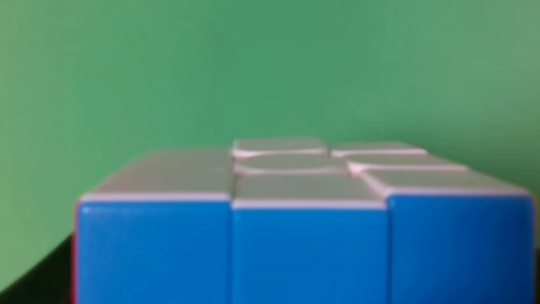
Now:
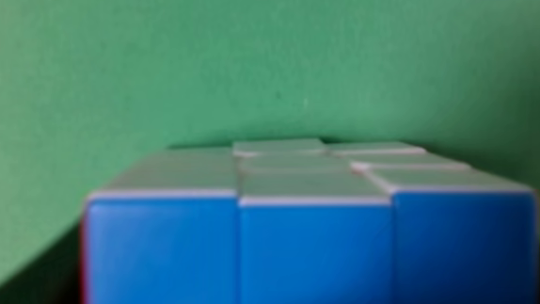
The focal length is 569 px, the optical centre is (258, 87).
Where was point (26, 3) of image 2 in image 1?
out of view
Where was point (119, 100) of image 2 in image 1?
[171, 14]
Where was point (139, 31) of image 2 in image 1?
out of view
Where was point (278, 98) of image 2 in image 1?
[241, 7]
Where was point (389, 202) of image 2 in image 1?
moved
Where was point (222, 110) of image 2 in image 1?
[217, 15]
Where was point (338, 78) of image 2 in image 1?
out of view
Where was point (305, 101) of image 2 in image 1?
[253, 7]
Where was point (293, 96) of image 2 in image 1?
[247, 6]
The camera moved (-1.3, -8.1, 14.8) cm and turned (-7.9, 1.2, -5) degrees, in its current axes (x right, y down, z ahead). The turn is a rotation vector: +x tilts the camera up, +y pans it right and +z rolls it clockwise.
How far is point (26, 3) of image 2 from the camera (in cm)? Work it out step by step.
In image 1: out of view, so can't triangulate
Depth by eye ≈ 12.2 cm
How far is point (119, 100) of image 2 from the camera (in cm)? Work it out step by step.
In image 1: (171, 14)
Lens distortion: small
Without the rotation = (171, 14) rotated by (7.9, -1.2, 5) degrees = (166, -76)
Parallax in y = -76 - 100 = -176 px
Pixels from centre = -76 - 87 = -163 px
Depth = (focal length × move down - pixels from centre × move ahead) / parallax = (569 × (-8.1) - (-163) × 14.8) / (-176) = (-4608.9 - (-2412.4)) / (-176) = -2196.5 / (-176) = 12.5 cm
